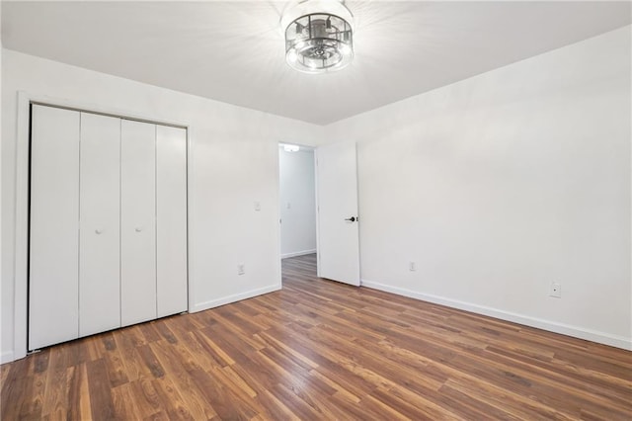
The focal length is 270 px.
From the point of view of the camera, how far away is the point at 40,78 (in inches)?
89.0

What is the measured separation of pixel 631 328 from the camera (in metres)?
2.07

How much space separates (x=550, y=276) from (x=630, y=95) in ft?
4.95

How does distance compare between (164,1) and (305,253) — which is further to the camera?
(305,253)

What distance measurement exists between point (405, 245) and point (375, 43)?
2246mm

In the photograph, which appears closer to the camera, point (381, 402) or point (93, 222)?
point (381, 402)

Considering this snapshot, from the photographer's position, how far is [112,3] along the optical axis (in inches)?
66.6

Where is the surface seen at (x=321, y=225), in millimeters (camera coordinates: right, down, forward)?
(87, 244, 4379)

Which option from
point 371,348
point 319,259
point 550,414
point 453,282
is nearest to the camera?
point 550,414

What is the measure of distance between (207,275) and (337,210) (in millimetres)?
1975

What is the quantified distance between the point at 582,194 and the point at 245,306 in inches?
133

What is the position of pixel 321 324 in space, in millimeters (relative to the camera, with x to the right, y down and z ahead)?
(53, 1107, 2668)

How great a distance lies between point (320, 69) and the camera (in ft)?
6.82

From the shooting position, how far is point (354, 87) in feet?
9.79

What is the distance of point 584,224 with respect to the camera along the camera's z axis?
2236 millimetres

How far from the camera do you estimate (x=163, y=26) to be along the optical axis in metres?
1.91

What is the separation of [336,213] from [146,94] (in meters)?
2.72

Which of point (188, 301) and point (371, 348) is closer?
point (371, 348)

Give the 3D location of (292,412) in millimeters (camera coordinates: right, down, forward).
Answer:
(-130, 1128, 1535)

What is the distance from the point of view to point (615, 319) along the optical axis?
2.12m

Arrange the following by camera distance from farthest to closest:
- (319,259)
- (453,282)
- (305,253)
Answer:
1. (305,253)
2. (319,259)
3. (453,282)

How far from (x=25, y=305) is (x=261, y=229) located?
221 centimetres

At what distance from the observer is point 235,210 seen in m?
3.40
